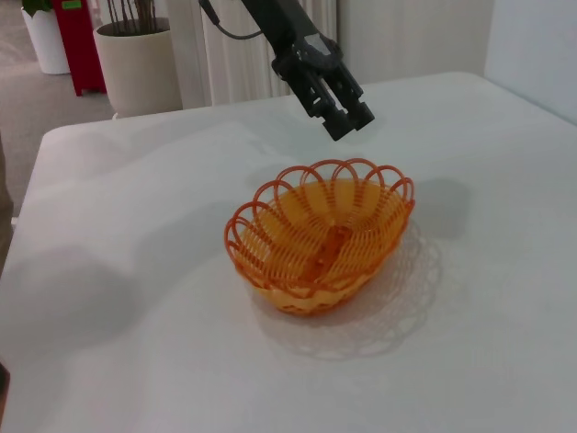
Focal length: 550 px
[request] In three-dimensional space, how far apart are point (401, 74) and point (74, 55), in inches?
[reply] Around 81 inches.
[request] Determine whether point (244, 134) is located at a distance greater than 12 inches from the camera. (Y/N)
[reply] Y
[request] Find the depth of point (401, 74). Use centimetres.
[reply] Maybe 148 centimetres.
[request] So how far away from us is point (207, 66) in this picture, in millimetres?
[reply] Approximately 2032 millimetres.
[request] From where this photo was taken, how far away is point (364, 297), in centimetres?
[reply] It's about 40 centimetres away.
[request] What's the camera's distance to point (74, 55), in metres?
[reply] It's about 2.91 metres away.
